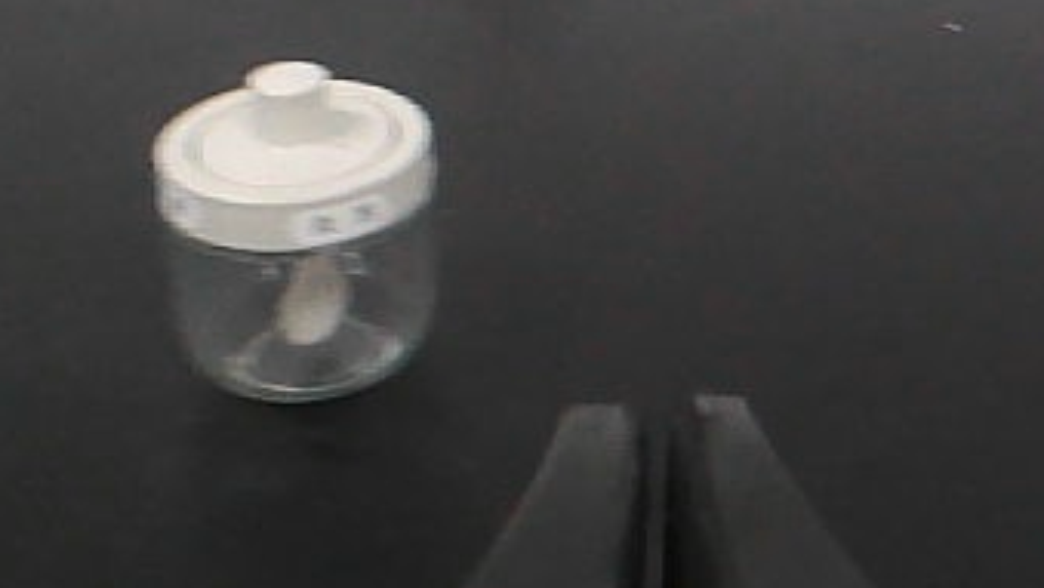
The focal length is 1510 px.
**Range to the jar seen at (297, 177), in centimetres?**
43.8 cm, roughly.

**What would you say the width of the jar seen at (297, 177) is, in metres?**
About 0.076 m across.

